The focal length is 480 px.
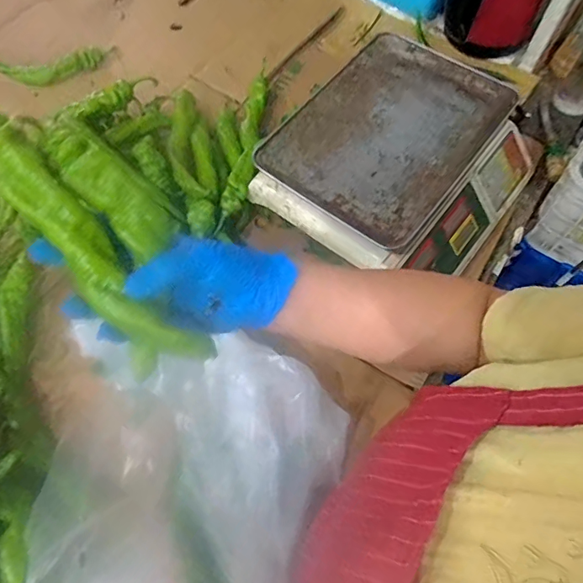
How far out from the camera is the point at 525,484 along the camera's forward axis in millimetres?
243

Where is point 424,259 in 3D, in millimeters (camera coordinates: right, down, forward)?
(175, -42, 626)

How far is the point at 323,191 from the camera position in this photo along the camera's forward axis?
617 millimetres

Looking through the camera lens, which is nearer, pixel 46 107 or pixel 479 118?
pixel 479 118

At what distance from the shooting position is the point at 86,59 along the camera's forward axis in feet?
2.689

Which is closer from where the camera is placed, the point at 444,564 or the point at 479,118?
the point at 444,564

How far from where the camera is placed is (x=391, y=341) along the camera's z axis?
40.7 centimetres

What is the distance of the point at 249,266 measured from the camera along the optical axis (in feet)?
1.233

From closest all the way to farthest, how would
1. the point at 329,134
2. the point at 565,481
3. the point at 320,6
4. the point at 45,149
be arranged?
the point at 565,481
the point at 45,149
the point at 329,134
the point at 320,6

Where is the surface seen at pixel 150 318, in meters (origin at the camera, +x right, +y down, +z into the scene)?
(-0.098, 0.018, 0.331)

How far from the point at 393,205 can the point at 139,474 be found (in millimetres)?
434

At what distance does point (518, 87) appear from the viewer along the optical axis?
2.700 feet

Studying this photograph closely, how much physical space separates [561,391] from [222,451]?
1.123 feet

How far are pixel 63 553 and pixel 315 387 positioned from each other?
0.288 meters

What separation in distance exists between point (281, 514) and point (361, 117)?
0.514 meters

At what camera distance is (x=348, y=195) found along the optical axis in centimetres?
61.5

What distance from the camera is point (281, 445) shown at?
507 millimetres

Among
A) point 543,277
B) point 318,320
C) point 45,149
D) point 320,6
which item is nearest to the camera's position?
point 45,149

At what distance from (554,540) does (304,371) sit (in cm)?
35.1

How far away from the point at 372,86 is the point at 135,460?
591mm

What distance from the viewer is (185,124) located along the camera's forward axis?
2.369ft

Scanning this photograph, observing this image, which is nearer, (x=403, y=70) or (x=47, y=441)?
(x=47, y=441)

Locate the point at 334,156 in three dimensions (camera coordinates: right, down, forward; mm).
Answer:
(58, -182, 640)
